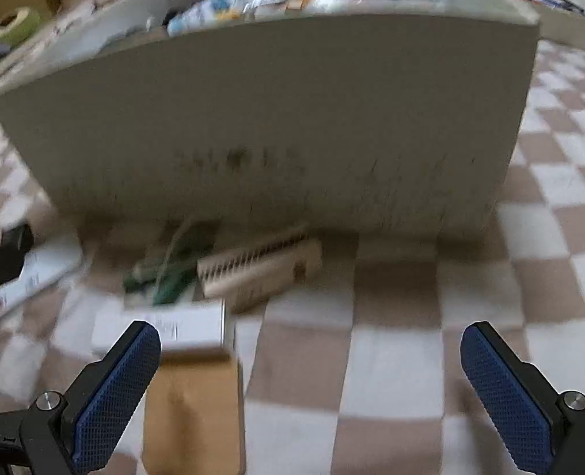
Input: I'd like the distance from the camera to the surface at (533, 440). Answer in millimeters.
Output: Looking through the camera, the surface at (533, 440) is about 58 millimeters away.
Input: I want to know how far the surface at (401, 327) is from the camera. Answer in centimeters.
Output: The surface at (401, 327) appears at a camera distance of 14.2 centimeters.
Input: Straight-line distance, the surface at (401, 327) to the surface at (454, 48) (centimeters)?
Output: distance from the surface at (401, 327) to the surface at (454, 48) is roughly 11.0 centimeters
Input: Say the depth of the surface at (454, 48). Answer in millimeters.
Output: In camera coordinates, the surface at (454, 48) has a depth of 95 millimeters.
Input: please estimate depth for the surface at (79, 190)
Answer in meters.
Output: The surface at (79, 190) sits 0.206 meters from the camera.
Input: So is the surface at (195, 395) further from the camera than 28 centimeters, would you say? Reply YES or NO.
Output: NO
